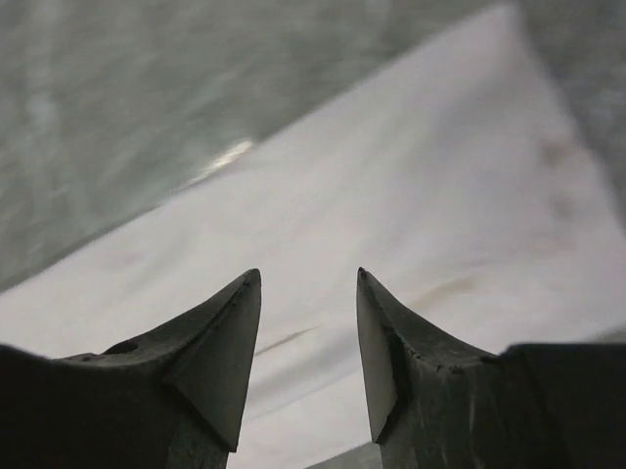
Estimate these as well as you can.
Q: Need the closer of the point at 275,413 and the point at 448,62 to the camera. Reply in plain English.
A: Of the point at 275,413 and the point at 448,62, the camera is closer to the point at 448,62.
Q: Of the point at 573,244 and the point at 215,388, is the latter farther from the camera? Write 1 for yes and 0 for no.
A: 0
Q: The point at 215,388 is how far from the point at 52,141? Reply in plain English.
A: The direct distance between the point at 52,141 and the point at 215,388 works out to 25.3 centimetres.
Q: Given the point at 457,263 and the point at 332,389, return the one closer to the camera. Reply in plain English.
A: In the comparison between the point at 457,263 and the point at 332,389, the closer to the camera is the point at 457,263.
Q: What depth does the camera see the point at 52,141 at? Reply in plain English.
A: The camera sees the point at 52,141 at a depth of 25.9 centimetres.
